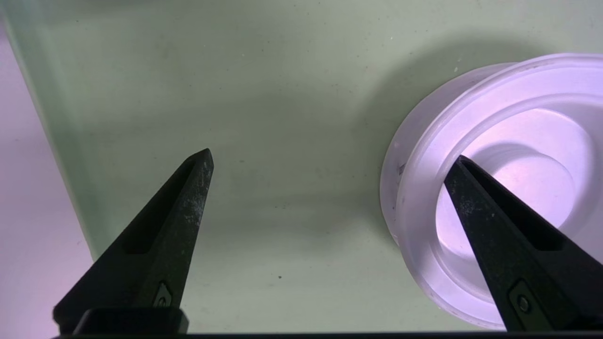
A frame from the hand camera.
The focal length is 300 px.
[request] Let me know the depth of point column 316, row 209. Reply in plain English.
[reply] I'd say 146 mm.
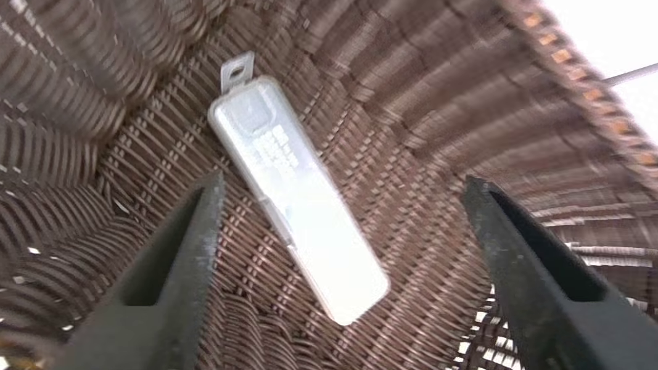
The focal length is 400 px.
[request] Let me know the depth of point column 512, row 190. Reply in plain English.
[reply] I'd say 236 mm.
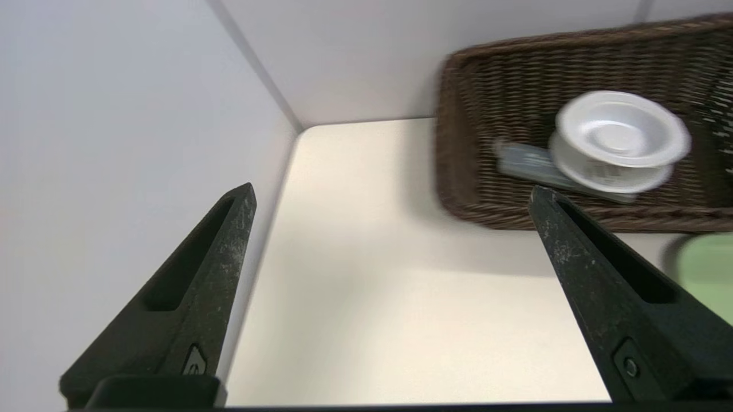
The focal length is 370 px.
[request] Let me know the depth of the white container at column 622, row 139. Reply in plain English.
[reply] I'd say 345 mm.
